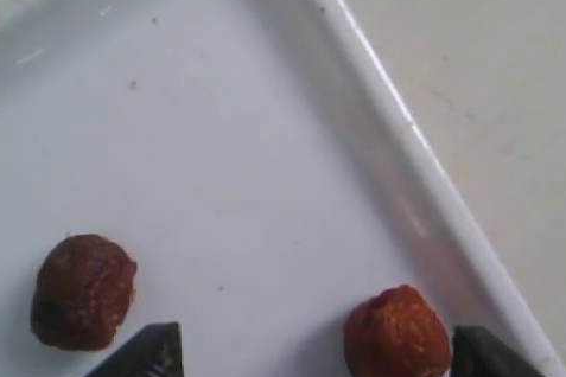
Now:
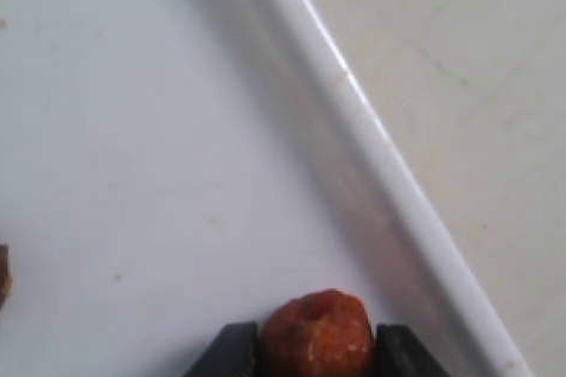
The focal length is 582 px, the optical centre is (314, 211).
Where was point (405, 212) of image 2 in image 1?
[453, 227]
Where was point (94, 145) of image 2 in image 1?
[203, 179]
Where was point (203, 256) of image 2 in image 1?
[290, 267]
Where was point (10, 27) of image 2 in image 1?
[138, 89]
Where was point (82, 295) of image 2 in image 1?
[193, 301]
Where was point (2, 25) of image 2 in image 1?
[134, 86]
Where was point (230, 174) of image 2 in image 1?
[311, 200]
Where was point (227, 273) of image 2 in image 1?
[309, 280]
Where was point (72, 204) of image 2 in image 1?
[186, 227]
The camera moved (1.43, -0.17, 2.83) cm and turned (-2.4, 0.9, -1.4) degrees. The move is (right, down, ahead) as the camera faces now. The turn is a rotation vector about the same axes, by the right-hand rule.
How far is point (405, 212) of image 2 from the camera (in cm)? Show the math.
Match in image 1: (453, 227)
Lens distortion: small
With the camera's turn undone = (453, 227) rotated by (2.4, -0.9, 1.4) degrees = (443, 206)
Shift in x = 443 - 405 = 38 px
Pixels from centre = 443 - 314 = 129 px
Depth = (focal length * move right - pixels from centre * move ahead) / shift = (582 * 1.43 - 129 * 2.83) / 38 = (832.26 - 365.07) / 38 = 467.19 / 38 = 12.3 cm
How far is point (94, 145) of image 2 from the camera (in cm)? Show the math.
Match in image 1: (203, 179)
Lens distortion: small
With the camera's turn undone = (203, 179) rotated by (2.4, -0.9, 1.4) degrees = (194, 152)
Shift in x = 194 - 94 = 100 px
Pixels from centre = 194 - 314 = -120 px
Depth = (focal length * move right - pixels from centre * move ahead) / shift = (582 * 1.43 - (-120) * 2.83) / 100 = (832.26 - (-339.6)) / 100 = 1171.86 / 100 = 11.7 cm
